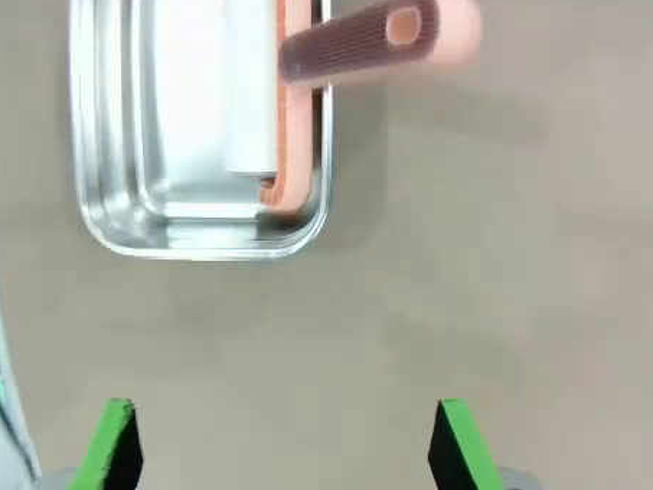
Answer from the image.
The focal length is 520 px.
Measured from the camera, the farther of the spot at (206, 486) and the spot at (136, 82) is the spot at (206, 486).
The pan at (124, 127) has a depth from the camera of 0.28 meters.
In camera coordinates, the spot at (104, 105) has a depth of 0.26 meters.
The spot at (104, 105) and the pan at (124, 127) are 0.02 meters apart.
Going straight from the spot at (126, 81) to the spot at (206, 486) covers 0.29 meters.
Between the spot at (473, 72) and the spot at (503, 398), the object deeper in the scene is the spot at (503, 398).
